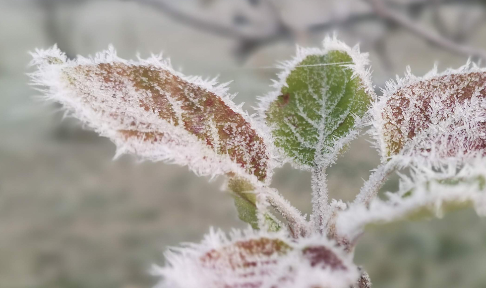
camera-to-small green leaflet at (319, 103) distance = 10.4 centimeters
